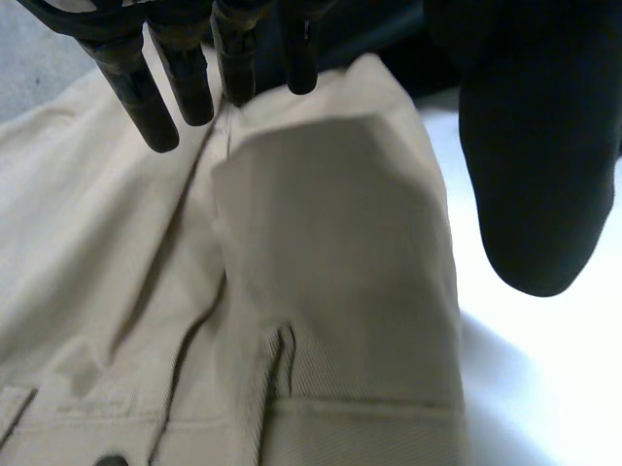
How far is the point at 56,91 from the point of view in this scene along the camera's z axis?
59.7 centimetres

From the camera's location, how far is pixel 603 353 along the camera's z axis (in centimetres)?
22.7

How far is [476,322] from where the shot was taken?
253 mm

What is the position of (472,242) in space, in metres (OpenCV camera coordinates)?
(0.124, 0.005, 0.293)

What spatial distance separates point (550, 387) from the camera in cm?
22.1

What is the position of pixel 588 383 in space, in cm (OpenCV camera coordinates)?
(16.0, 8.6, 21.9)

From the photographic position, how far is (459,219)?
12.20 inches

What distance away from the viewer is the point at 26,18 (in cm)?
54.8

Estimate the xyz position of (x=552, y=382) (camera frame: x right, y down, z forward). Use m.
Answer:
(0.142, 0.086, 0.223)

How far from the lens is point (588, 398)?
0.21 meters

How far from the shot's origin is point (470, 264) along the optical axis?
0.922ft

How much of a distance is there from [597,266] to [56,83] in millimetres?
734

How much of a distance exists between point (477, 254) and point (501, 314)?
50 mm

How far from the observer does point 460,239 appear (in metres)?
0.30
